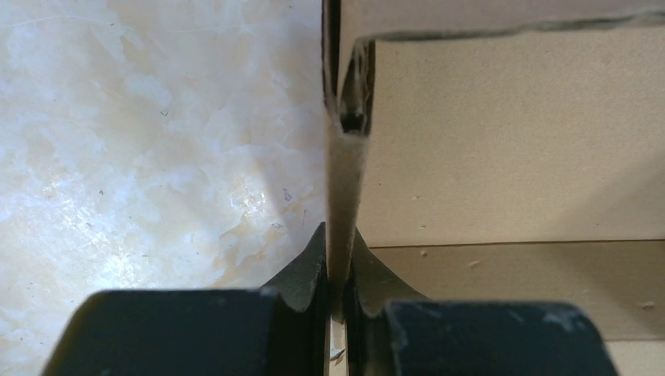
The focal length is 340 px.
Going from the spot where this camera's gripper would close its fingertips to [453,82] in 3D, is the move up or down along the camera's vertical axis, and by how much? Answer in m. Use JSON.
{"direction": "up", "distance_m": 0.065}

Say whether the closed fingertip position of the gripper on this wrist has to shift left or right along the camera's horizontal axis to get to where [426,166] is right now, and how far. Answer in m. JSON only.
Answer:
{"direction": "right", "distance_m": 0.047}

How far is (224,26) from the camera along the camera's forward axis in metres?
0.21

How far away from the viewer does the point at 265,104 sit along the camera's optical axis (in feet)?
0.75

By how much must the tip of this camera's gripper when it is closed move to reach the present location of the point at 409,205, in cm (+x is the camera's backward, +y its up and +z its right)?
(-4.9, 0.9, 4.2)

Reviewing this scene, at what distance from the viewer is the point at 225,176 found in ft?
0.77

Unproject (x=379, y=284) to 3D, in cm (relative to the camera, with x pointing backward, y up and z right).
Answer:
(-8.2, -2.3, 1.0)

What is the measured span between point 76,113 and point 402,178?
0.624 ft

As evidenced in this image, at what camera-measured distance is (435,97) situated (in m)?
0.15

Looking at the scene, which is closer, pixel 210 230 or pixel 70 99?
pixel 70 99

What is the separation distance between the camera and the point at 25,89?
7.18 inches

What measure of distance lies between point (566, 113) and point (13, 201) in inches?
11.84

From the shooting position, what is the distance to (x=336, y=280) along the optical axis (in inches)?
3.35

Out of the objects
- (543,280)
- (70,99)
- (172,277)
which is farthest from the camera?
(172,277)

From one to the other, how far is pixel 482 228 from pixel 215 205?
7.11 inches

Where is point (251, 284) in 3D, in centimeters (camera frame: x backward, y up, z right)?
(-26.7, -7.6, -6.8)

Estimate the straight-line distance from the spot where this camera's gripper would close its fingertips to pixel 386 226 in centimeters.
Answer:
6.6

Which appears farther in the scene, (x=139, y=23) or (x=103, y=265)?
(x=103, y=265)

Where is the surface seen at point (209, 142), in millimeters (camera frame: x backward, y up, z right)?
(-224, 30, -85)

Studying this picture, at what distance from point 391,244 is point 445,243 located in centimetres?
3.5

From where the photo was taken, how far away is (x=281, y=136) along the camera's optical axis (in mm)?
240

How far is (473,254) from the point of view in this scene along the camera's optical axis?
22.1 cm

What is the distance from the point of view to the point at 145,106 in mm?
205

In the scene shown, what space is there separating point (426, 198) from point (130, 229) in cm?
19.1

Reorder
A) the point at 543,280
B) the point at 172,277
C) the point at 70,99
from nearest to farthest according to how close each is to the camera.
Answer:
the point at 70,99
the point at 543,280
the point at 172,277

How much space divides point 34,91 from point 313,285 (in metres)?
0.20
